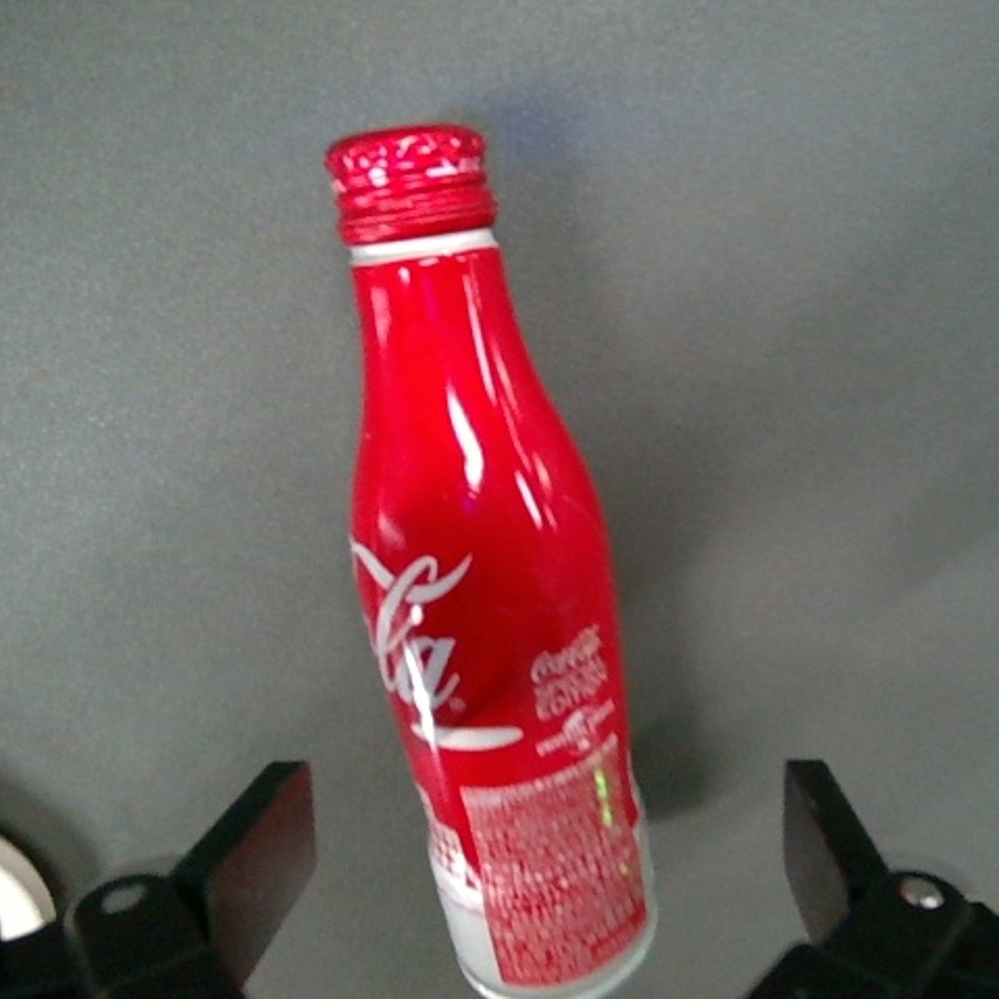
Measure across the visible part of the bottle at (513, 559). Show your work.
True size ≈ 4.4 cm
Edges: (357, 581), (607, 547)
Apparent size = √((607 − 357)² + (581 − 547)²) = 252 px
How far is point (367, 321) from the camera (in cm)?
13.0
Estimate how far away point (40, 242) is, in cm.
16.3
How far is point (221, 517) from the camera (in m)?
0.18
